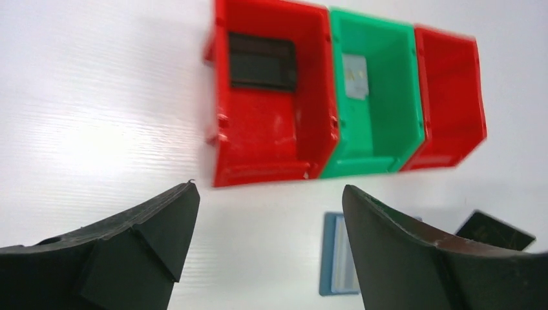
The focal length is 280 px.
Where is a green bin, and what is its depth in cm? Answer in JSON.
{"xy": [381, 127], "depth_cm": 37.5}
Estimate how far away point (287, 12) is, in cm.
27.4
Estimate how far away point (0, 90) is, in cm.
23.8
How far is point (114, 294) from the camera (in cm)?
7.7
